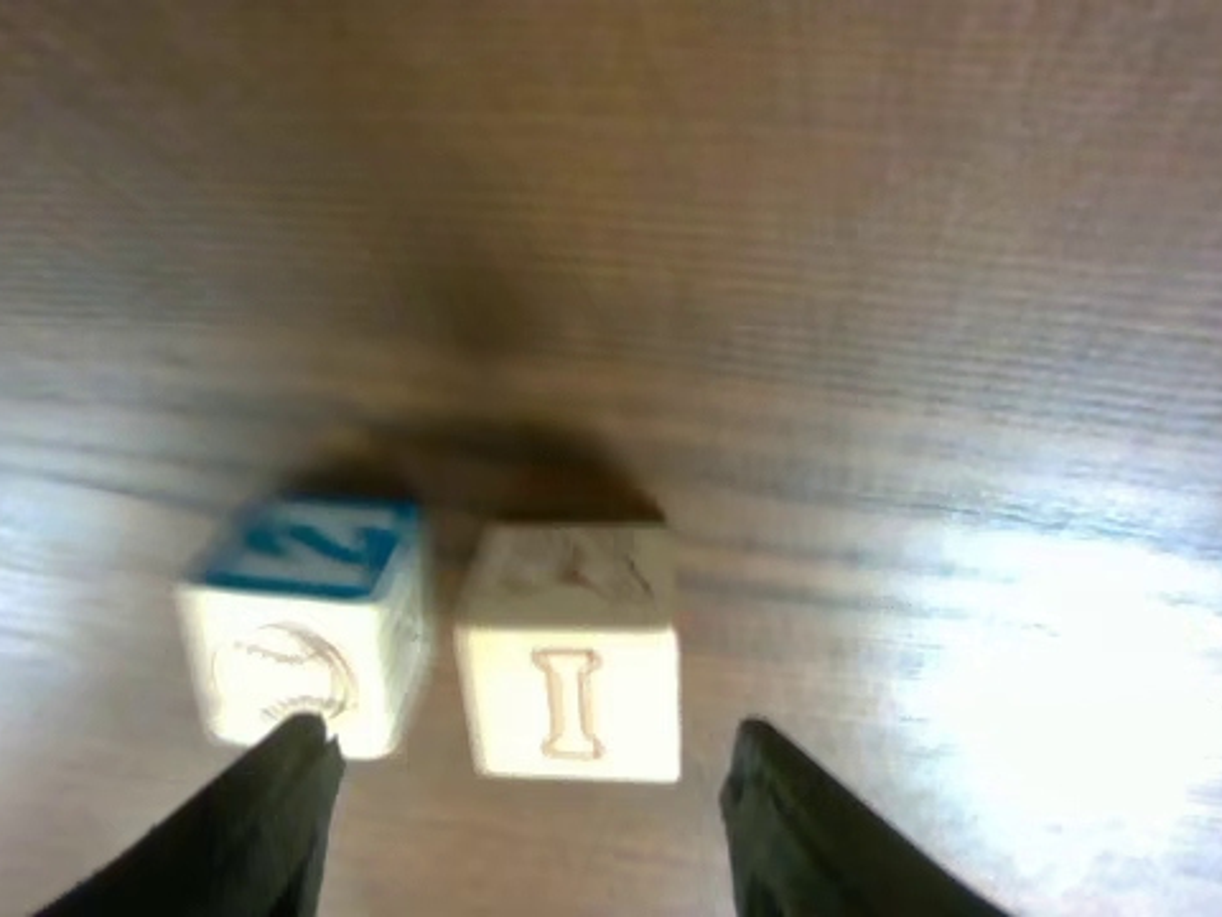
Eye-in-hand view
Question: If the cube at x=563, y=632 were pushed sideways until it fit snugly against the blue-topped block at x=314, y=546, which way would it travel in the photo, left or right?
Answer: Left

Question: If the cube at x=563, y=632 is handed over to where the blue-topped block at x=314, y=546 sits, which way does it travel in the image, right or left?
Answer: Left

